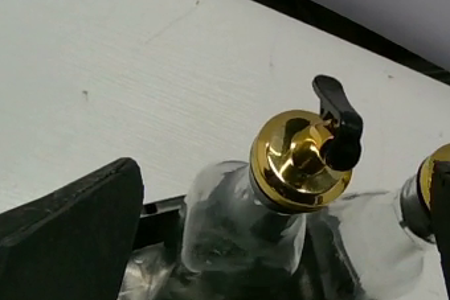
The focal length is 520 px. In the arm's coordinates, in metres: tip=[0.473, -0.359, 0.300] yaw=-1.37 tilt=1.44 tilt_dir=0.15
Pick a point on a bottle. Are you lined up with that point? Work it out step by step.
Bottle: pixel (237, 250)
Where the gripper would land if it went straight down: (198, 264)
Error right in the picture ~ 0.012 m
Error up in the picture ~ 0.002 m
Picture right, in the arm's axes = (cos(yaw), sin(yaw)) = (cos(-1.37), sin(-1.37)) = (0.199, -0.980)
Picture up, in the arm's axes = (-sin(yaw), cos(yaw)) = (0.980, 0.199)
Move = error right * picture right + error up * picture up = 0.012 * (0.199, -0.980) + 0.002 * (0.980, 0.199) = (0.004, -0.011) m
Goal = tip + move = (0.473, -0.359) + (0.004, -0.011) = (0.477, -0.370) m
Length of the move = sqrt(0.004**2 + (-0.011)**2) = 0.012 m
Lined up (within 0.02 m)? 0.012 < 0.02, so yes
